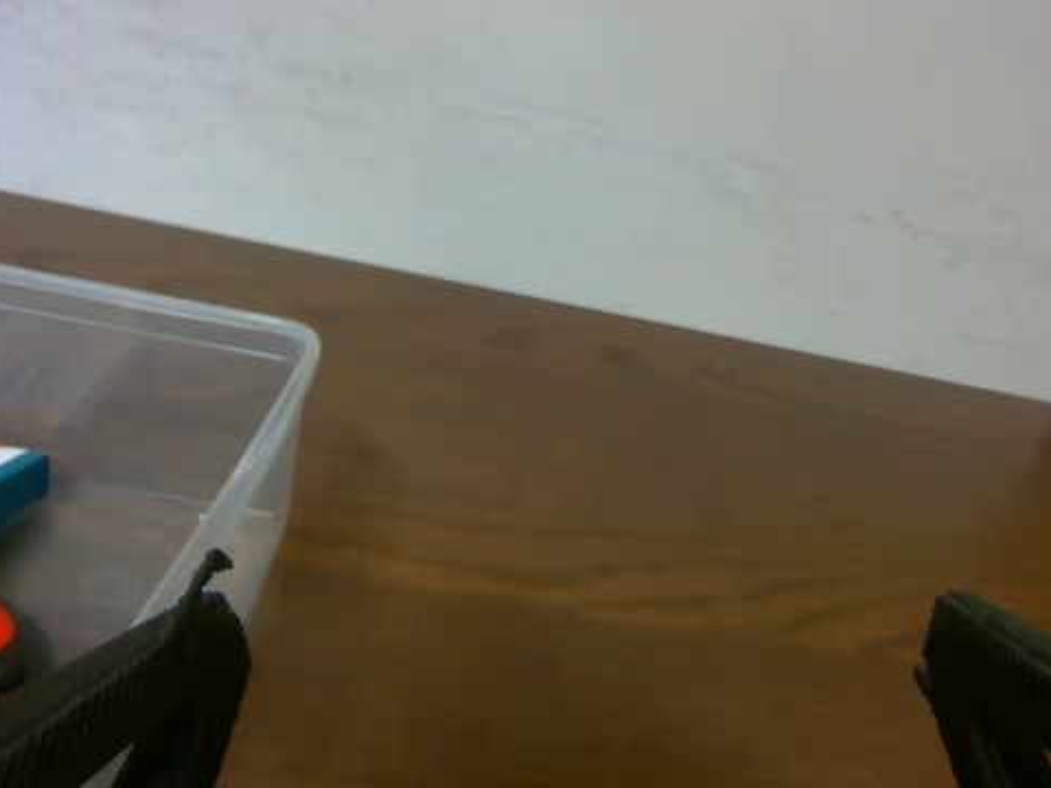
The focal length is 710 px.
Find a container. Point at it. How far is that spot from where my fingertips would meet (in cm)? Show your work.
Where the fingertips would meet: at (576, 651), depth ≈ 9.5 cm
Container: at (143, 384), depth ≈ 29.9 cm
Forward = object depth - fingertip depth = 29.9 - 9.5 = 20.4 cm
Right of the fingertips ≈ -18.4 cm
Down from the fingertips ≈ -3.8 cm
Total distance = √(forward² + right² + down²) = √(20.4² + (-18.4)² + (-3.8)²) = 27.7 cm
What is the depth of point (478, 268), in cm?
60.1
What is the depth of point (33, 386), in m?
0.302
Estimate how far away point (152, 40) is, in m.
0.503
